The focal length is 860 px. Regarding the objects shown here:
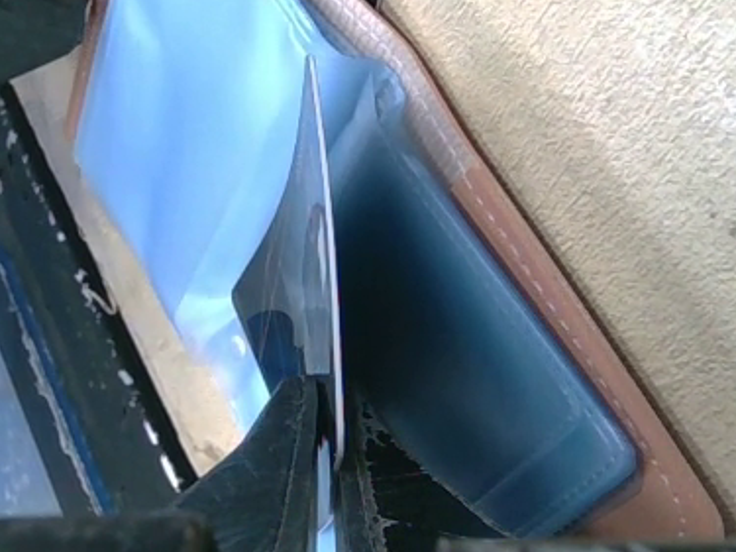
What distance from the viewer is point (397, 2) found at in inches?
5.24

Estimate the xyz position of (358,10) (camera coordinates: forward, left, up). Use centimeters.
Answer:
(13.3, 0.2, 4.2)

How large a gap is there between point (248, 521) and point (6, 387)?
0.329 m

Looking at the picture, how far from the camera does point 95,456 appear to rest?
0.970ft

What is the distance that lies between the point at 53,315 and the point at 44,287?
11 millimetres

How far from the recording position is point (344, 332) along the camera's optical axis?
155 mm

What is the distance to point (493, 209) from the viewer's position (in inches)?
4.85

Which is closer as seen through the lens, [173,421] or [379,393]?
[379,393]

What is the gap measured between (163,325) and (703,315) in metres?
0.166

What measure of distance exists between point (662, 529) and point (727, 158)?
4.8cm

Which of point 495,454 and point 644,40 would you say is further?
point 495,454

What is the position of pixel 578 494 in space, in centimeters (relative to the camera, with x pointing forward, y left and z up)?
(11.7, -2.8, -3.0)

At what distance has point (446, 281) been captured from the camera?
0.133 m

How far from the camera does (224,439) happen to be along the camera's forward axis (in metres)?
0.220

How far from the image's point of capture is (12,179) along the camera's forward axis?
1.034 feet

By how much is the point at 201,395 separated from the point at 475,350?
11.3cm

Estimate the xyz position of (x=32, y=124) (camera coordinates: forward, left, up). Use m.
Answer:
(0.298, 0.120, 0.054)

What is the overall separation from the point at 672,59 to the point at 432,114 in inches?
1.54

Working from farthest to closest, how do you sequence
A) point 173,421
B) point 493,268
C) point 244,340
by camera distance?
point 173,421 > point 244,340 > point 493,268

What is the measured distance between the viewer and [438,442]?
0.460ft

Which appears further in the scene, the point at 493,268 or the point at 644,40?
the point at 493,268

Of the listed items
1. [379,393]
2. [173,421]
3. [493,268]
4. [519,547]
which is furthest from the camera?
[173,421]

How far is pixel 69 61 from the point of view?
25.6cm
